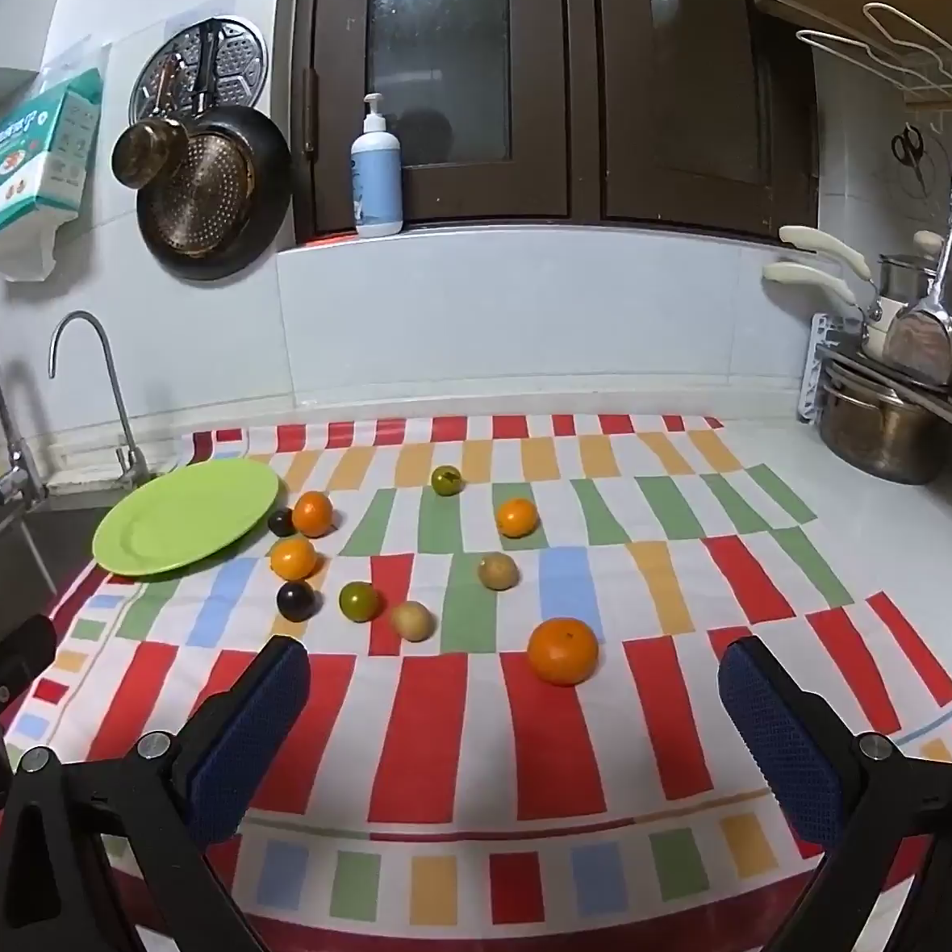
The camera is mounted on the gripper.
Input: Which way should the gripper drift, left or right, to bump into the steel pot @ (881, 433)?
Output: right
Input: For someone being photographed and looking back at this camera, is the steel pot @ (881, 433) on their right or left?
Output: left
